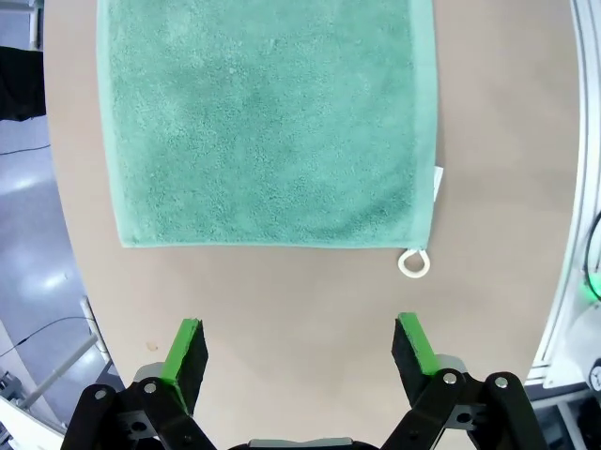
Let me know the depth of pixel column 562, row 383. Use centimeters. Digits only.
45.1
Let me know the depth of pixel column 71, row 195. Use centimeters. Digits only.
37.2
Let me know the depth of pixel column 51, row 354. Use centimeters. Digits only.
211.5
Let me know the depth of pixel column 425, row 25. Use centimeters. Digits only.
23.4
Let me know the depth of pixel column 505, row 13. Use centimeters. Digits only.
21.1
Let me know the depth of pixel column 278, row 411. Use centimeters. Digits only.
41.6
